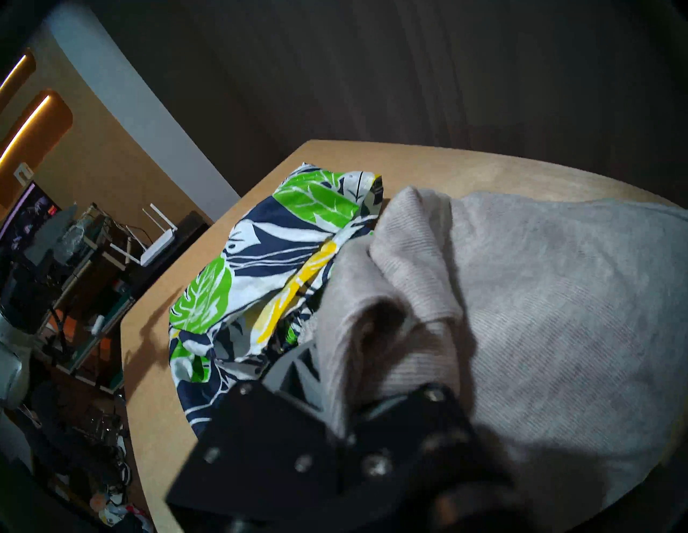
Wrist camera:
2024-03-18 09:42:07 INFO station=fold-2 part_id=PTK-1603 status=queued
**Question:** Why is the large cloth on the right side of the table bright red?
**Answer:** The large cloth on the right isn't bright red; it is a plain greyish beige.

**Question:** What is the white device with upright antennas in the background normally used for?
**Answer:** It is normally used to provide a wireless internet connection.

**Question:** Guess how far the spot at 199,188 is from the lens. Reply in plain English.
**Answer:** Roughly 1302 mm from the viewpoint.

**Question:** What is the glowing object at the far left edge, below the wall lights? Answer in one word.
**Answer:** Monitor

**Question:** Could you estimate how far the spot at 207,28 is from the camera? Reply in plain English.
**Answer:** 1382 mm or so.

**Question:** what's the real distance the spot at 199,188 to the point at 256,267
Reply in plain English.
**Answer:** Around 1285 mm.

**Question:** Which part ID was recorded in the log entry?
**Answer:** The log entry recorded part ID PTK-1603.

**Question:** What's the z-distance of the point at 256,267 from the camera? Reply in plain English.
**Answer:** That's 264 mm.

